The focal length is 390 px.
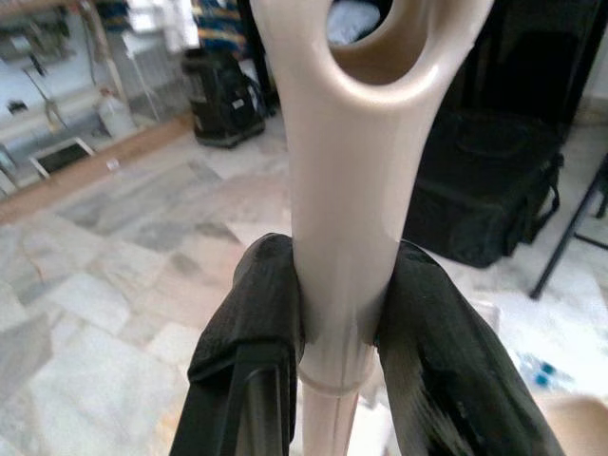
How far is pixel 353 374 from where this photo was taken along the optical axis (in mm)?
99

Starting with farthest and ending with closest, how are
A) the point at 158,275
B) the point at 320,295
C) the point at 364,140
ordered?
1. the point at 158,275
2. the point at 320,295
3. the point at 364,140

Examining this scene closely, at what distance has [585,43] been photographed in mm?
960

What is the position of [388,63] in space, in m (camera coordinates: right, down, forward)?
(0.014, -0.027, 0.064)

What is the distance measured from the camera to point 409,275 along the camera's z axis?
0.247 feet

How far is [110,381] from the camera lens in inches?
35.85

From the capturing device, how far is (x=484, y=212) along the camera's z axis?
0.874 m

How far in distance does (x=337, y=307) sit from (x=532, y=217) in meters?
1.066

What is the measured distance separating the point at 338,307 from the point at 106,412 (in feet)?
3.253

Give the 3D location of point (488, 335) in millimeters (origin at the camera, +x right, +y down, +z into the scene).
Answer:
(30, 18, 62)

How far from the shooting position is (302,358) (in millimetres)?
94

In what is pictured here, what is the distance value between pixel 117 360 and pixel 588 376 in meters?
1.066

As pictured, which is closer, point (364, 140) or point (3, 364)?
point (364, 140)

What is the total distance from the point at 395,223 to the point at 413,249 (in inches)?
0.97

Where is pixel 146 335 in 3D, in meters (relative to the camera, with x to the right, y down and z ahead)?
(-0.414, 0.290, 0.992)

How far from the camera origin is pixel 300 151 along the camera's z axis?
62mm

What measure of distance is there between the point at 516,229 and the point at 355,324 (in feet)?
3.345

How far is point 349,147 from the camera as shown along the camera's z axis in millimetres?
57

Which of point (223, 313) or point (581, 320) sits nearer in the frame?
point (223, 313)

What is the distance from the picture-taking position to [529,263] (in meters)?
0.993

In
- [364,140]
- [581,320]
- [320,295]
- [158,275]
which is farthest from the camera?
[158,275]

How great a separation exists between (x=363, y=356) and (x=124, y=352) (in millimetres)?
1032
